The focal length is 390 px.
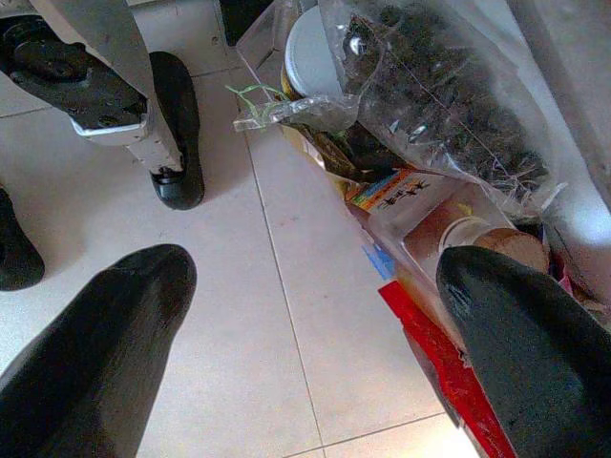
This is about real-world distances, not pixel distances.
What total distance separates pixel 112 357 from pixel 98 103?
0.965 feet

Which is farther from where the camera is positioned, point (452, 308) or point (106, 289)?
point (452, 308)

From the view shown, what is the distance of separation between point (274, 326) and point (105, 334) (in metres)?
0.60

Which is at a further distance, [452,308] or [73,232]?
[73,232]

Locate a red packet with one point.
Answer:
(448, 381)

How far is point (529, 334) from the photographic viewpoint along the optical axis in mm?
68

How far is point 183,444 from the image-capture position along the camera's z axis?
2.162ft

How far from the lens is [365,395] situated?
68.3 centimetres

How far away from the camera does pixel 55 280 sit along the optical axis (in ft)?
1.93

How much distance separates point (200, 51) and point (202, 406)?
0.57 metres

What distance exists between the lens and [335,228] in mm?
627

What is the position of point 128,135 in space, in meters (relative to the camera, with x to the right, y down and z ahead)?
(-0.165, -0.083, 0.359)

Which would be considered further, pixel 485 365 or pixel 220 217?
pixel 220 217

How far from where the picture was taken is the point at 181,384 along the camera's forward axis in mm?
641

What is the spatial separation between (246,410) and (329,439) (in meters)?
0.16

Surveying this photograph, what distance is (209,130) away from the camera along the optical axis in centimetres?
57.9

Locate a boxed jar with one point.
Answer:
(469,238)

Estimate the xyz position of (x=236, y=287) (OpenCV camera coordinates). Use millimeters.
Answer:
(-113, 102, 628)

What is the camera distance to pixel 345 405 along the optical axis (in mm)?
681
